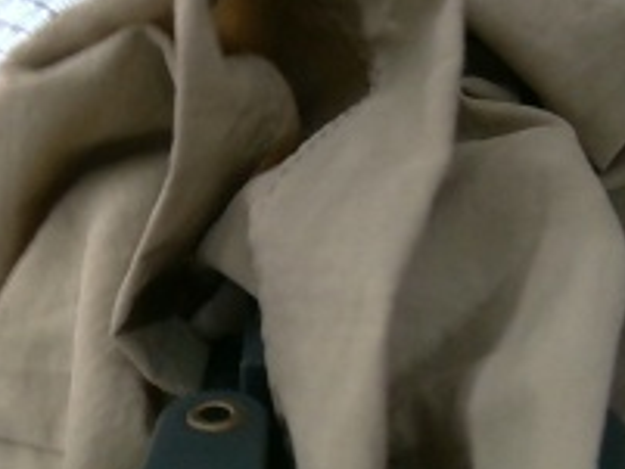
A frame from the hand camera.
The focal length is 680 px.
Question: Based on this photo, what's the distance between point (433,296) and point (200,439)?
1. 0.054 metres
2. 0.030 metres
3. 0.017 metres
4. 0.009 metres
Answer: 2. 0.030 metres

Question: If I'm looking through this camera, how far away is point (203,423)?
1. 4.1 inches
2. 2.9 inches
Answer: 2. 2.9 inches

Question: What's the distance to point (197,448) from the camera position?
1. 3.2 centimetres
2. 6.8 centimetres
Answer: 2. 6.8 centimetres

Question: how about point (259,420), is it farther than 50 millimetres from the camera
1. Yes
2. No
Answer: 1. Yes

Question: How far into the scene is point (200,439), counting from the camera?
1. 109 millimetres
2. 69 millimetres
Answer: 2. 69 millimetres

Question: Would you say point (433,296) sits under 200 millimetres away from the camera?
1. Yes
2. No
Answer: 1. Yes

